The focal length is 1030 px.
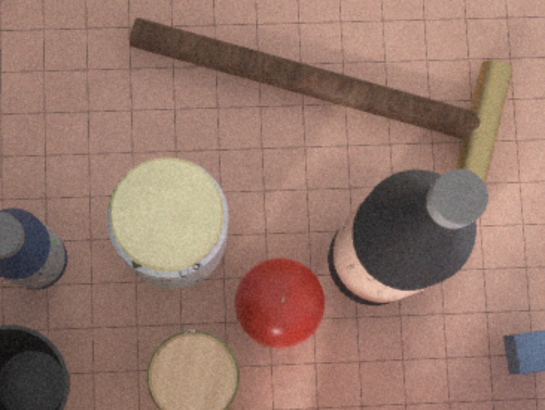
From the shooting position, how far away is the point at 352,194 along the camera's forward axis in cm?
85.6

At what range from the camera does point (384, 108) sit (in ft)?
2.774

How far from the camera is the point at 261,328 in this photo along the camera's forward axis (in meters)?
0.778

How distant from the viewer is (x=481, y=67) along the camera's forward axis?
86.3 centimetres

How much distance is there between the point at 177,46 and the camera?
2.765ft

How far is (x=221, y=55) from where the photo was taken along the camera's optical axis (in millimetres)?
843

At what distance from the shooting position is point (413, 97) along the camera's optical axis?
0.848 metres

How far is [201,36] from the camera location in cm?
84.8

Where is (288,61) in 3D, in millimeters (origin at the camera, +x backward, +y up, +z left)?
(-847, 117, -13)

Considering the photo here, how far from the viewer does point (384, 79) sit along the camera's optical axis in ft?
2.865

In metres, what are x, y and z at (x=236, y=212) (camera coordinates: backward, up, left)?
(-0.848, -0.006, 0.030)
